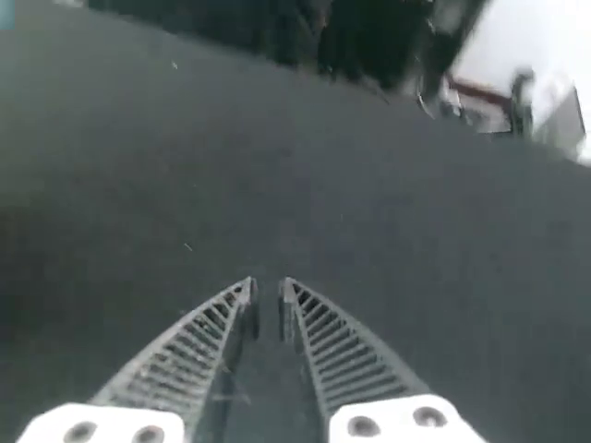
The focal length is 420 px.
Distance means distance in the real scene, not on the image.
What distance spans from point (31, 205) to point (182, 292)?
12.9 cm

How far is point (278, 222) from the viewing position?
0.315 meters

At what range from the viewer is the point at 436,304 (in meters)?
0.294

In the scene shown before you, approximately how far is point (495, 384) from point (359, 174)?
18.3cm

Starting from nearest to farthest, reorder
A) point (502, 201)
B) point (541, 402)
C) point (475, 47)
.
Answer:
point (541, 402) → point (502, 201) → point (475, 47)

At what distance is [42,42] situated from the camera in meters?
0.397

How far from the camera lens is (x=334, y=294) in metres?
0.288

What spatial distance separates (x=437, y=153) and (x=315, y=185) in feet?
0.403

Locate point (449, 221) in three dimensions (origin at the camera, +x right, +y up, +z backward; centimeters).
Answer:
(11.7, 0.0, -33.6)

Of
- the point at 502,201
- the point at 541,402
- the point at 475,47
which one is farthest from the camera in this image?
the point at 475,47

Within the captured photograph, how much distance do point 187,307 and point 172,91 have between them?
0.691 ft

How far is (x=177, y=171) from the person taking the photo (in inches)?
12.97

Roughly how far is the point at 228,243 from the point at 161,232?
4.8cm

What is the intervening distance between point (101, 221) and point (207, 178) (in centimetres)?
8.2

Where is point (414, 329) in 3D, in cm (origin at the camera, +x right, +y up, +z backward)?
(7.4, -7.3, -28.1)

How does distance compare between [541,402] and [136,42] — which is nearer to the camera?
[541,402]

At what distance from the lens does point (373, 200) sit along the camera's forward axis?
33.8 cm

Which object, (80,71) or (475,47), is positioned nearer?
(80,71)

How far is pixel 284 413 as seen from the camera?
0.801 feet

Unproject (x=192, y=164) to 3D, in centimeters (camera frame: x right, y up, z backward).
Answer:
(-9.0, 4.6, -33.5)

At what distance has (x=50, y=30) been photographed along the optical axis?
408 mm

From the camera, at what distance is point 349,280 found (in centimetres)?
29.6

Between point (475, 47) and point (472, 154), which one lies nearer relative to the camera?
point (472, 154)
